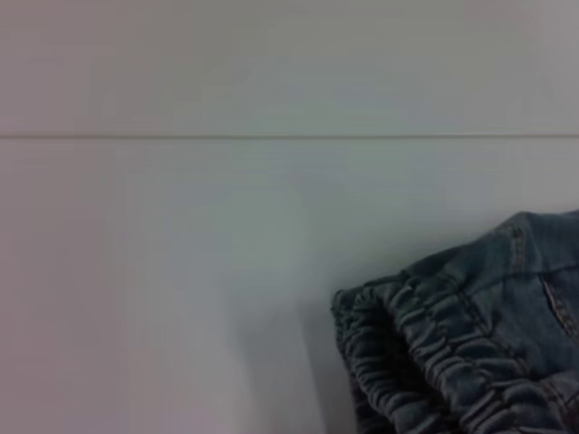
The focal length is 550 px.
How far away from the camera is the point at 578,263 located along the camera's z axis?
1.028ft

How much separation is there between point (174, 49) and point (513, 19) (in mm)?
333

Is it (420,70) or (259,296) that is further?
(420,70)

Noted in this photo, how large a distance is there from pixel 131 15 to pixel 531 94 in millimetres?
318

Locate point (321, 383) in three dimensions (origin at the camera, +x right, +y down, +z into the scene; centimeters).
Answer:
(1.5, 7.8, 25.8)

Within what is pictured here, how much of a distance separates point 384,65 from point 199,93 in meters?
0.155

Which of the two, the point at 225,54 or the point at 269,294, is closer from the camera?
the point at 269,294

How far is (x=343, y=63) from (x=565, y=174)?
0.181m

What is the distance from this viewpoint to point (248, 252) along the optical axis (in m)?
0.299

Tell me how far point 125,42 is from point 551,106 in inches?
12.96

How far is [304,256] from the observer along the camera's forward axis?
1.003 feet

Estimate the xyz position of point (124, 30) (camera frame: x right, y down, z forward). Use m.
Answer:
(-0.120, -0.136, 0.405)

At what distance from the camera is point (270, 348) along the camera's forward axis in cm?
26.6

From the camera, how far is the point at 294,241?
311mm

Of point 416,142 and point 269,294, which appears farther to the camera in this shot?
point 416,142

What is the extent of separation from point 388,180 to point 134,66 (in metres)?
0.188

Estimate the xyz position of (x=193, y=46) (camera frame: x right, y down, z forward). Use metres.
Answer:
(-0.071, -0.125, 0.408)

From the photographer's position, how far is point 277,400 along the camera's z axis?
0.249 m

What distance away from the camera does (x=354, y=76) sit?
42.2 centimetres

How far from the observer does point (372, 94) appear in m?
0.410

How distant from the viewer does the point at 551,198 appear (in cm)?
37.5
